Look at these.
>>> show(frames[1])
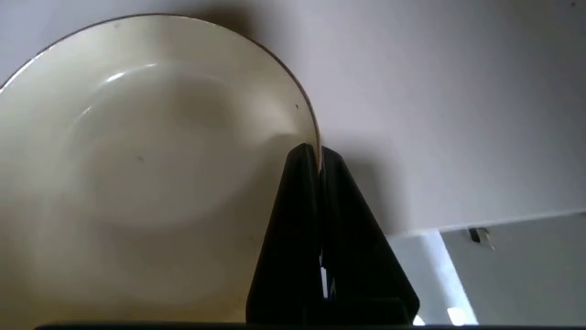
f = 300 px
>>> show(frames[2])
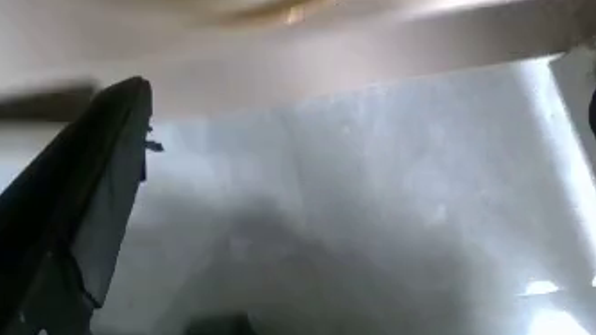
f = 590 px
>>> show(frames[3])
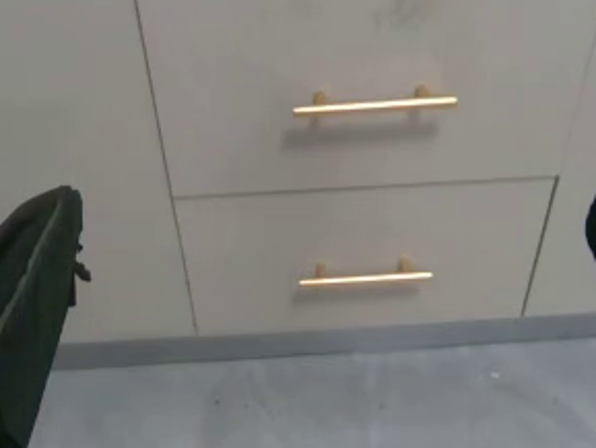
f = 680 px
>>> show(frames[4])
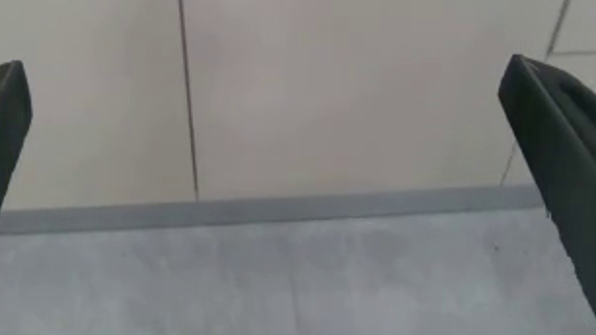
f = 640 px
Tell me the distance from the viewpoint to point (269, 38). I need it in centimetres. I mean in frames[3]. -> The estimated depth of point (269, 38) from the camera is 59.4 centimetres.
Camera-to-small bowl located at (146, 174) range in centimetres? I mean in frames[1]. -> The photo places the small bowl located at (146, 174) at a depth of 16.9 centimetres.
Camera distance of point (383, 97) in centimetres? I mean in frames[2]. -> Point (383, 97) sits 62.6 centimetres from the camera.
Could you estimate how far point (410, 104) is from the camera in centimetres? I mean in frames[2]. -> Point (410, 104) has a depth from the camera of 62.0 centimetres.
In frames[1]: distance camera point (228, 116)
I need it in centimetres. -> Point (228, 116) has a depth from the camera of 17.2 centimetres.
